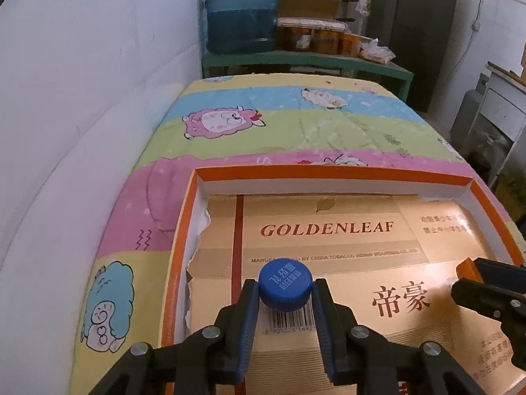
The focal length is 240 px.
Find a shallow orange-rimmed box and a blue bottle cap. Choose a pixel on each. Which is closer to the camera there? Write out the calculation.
Shallow orange-rimmed box: pixel (249, 180), depth: about 19.9 cm
Blue bottle cap: pixel (285, 281), depth: about 12.4 cm
Comparison: 12.4 < 19.9
Closer: blue bottle cap
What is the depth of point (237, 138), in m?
0.283
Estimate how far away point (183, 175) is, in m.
0.229
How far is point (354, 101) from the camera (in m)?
0.409
